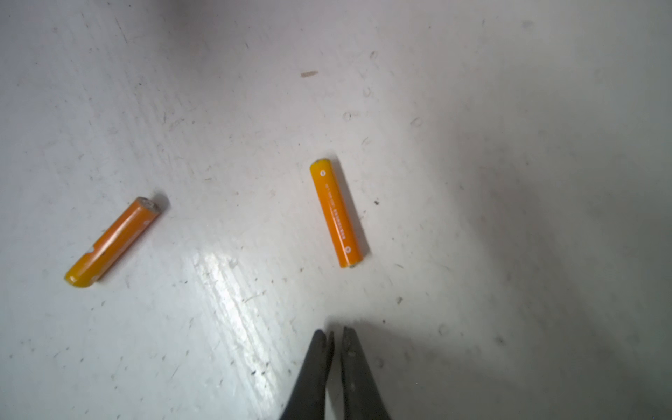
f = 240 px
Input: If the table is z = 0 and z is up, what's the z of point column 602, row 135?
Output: approx. 0.000 m
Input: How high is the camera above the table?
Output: approx. 0.104 m
